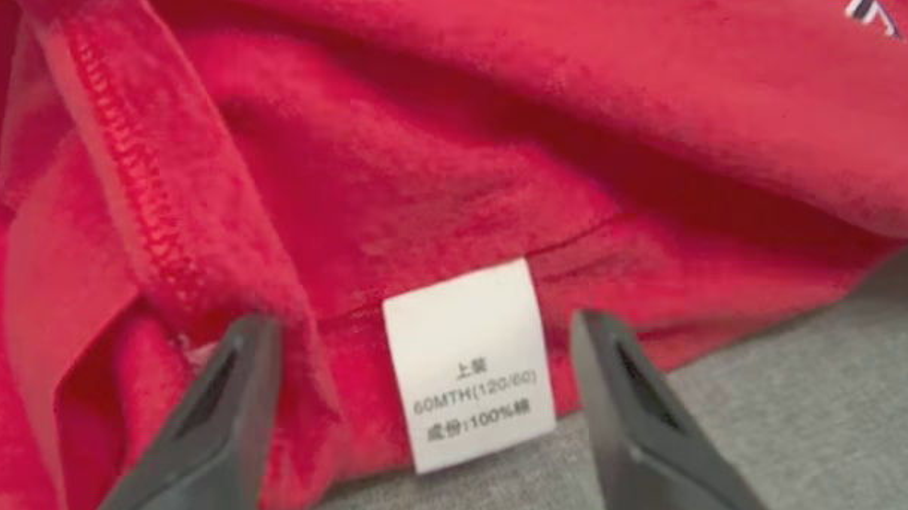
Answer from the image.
[request] open gripper how much for the white care label? I need it in inches. A rough figure will do. Tell me briefly.
[reply] The white care label has a width of 1 inch.
[request] Depth of the white care label from the viewer? I need it in inches. A rough figure will do. Tell me briefly.
[reply] The depth of the white care label is 5 inches.
[request] How much distance separates the camera from the garment? I need it in inches. A rough figure will do. Tell me briefly.
[reply] The range from the camera to the garment is 4 inches.
